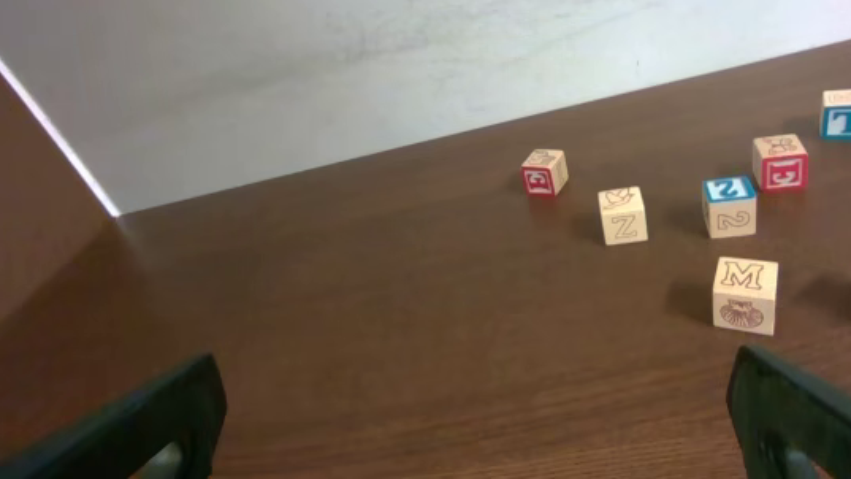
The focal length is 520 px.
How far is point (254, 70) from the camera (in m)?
0.590
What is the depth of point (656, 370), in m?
0.283
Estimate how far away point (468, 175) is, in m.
0.531
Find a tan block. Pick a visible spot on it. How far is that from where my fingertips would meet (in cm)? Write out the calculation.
Where the fingertips would meet: at (474, 377), depth ≈ 9.5 cm
Tan block: at (744, 289), depth ≈ 27.6 cm
Ahead = object depth - fingertip depth = 27.6 - 9.5 = 18.1 cm
Right of the fingertips ≈ 14.4 cm
Down from the fingertips ≈ 1.7 cm
Straight-line distance = √(ahead² + right² + down²) = √(18.1² + 14.4² + 1.7²) = 23.2 cm
